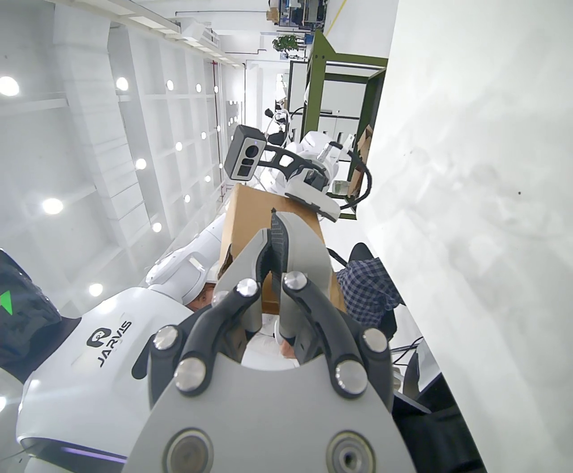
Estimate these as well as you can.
the spot at (413, 160) camera distance	0.40 m.
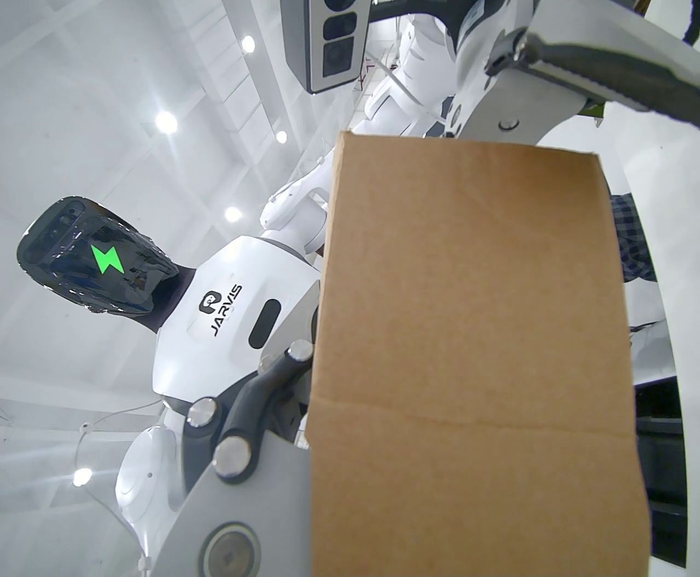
the spot at (66, 368) camera distance	3.23 m.
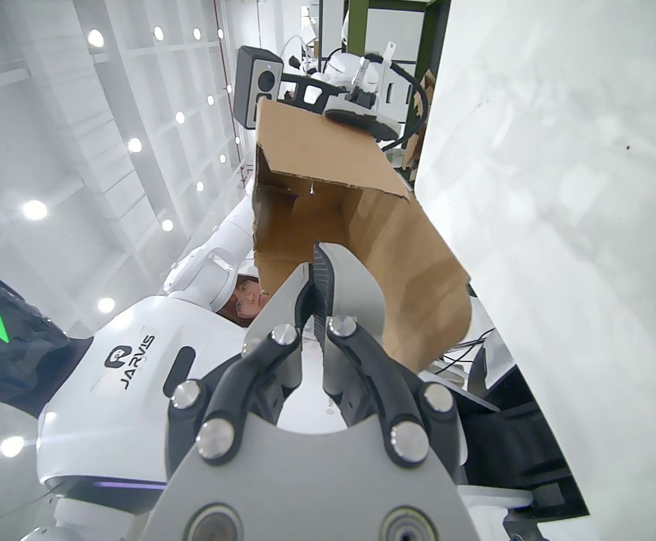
the spot at (263, 382) camera distance	0.07 m.
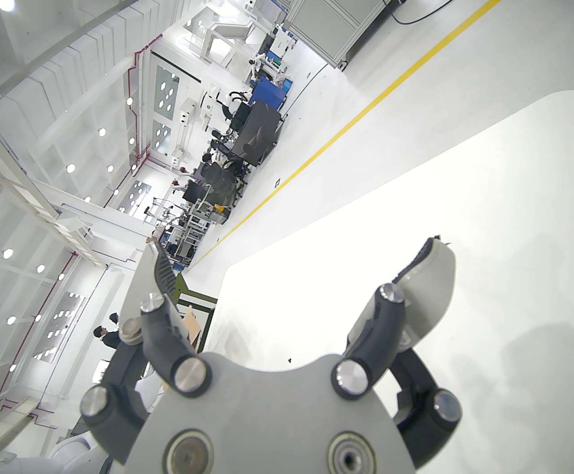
the spot at (275, 347) camera distance	0.44 m.
